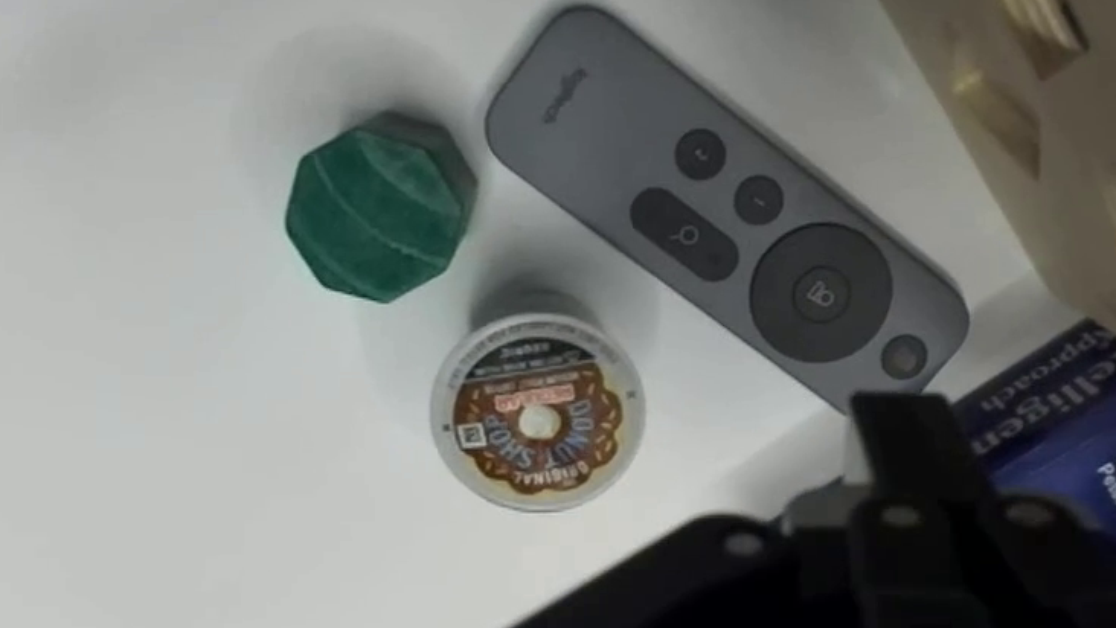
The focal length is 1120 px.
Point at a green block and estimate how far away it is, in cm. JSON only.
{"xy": [380, 195], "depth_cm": 25.2}
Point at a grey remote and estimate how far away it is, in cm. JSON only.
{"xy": [610, 130], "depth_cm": 28.7}
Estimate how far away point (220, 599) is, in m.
0.321
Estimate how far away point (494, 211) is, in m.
0.295
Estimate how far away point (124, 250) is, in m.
0.289
